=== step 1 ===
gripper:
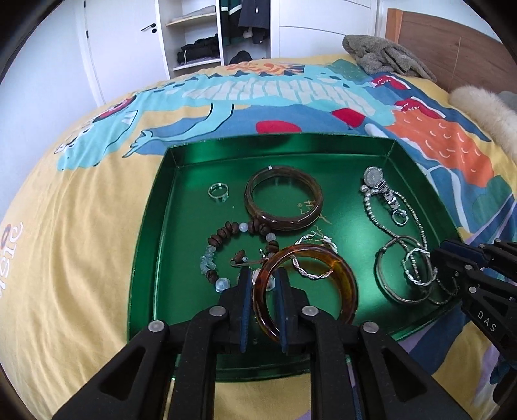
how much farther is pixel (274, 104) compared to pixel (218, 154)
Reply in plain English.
Relative to pixel (218, 154), pixel (274, 104) is further back by 100 mm.
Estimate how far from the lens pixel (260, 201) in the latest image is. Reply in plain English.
The distance from the camera to pixel (260, 201) in the latest image is 190 mm.
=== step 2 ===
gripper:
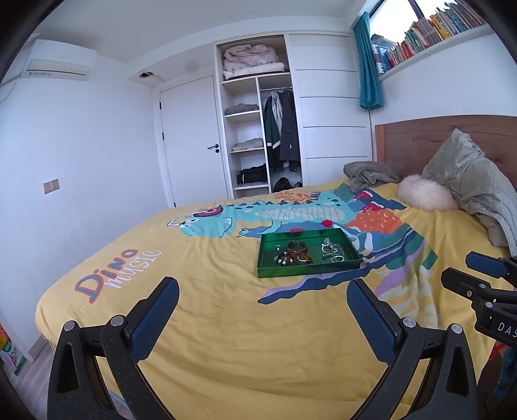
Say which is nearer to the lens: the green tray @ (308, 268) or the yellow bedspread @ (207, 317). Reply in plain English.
Of the green tray @ (308, 268) and the yellow bedspread @ (207, 317), the one in front from the camera's view is the yellow bedspread.
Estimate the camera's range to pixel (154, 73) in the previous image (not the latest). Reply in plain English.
The range from the camera to pixel (154, 73) in the previous image (not the latest) is 1224 mm.
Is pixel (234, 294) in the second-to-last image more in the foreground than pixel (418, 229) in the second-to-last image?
yes
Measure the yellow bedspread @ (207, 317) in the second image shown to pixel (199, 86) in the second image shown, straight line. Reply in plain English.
From the yellow bedspread @ (207, 317) in the second image shown to pixel (199, 86) in the second image shown it is 2674 mm.
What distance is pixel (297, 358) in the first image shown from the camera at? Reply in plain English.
Pixel (297, 358) in the first image shown has a depth from the camera of 111 mm.
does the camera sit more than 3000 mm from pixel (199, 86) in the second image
no
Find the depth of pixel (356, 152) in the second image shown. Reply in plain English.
Pixel (356, 152) in the second image shown sits 1700 mm from the camera.
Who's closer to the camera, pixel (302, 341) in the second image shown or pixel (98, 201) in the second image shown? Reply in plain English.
Between pixel (302, 341) in the second image shown and pixel (98, 201) in the second image shown, the lens is nearest to pixel (302, 341) in the second image shown.
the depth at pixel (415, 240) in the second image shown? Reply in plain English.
Pixel (415, 240) in the second image shown sits 492 mm from the camera.
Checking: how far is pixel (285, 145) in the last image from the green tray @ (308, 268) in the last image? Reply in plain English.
Pixel (285, 145) in the last image and the green tray @ (308, 268) in the last image sit about 1519 mm from each other.
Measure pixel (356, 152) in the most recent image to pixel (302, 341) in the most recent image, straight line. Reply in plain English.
The distance of pixel (356, 152) in the most recent image from pixel (302, 341) in the most recent image is about 1831 mm.
